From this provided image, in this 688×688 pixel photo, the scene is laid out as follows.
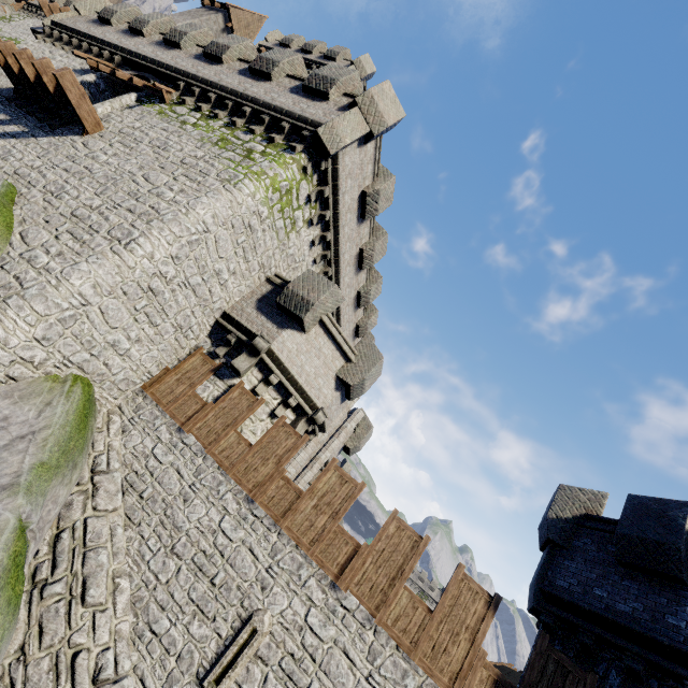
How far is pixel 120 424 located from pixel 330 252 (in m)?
10.1

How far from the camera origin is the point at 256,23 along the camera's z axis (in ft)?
108

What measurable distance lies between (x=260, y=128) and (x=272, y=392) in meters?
9.40

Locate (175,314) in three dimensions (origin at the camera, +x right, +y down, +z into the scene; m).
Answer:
(-5.21, -0.92, 10.65)

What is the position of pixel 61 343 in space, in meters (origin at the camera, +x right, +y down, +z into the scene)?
(-6.87, -0.01, 8.38)

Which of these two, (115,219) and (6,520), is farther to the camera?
(115,219)

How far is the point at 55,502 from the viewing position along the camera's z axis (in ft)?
26.1

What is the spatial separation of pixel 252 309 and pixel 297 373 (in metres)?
2.85

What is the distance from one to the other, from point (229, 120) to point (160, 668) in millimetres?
16166

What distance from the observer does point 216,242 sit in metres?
10.4

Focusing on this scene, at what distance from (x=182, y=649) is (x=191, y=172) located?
41.0ft

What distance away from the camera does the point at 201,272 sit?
34.7ft

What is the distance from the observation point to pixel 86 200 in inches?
390

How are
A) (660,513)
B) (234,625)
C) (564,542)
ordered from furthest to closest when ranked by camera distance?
(564,542) > (660,513) > (234,625)

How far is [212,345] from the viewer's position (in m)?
12.0

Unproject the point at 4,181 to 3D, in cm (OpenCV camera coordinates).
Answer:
(-964, -463, 978)

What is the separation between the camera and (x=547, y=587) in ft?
30.9

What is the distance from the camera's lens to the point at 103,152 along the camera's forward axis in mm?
11500

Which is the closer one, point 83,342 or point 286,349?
point 83,342

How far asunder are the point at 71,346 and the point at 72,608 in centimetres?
589

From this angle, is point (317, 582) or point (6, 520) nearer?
point (6, 520)

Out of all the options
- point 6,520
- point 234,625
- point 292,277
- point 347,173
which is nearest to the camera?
point 6,520

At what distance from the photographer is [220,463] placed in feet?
31.7
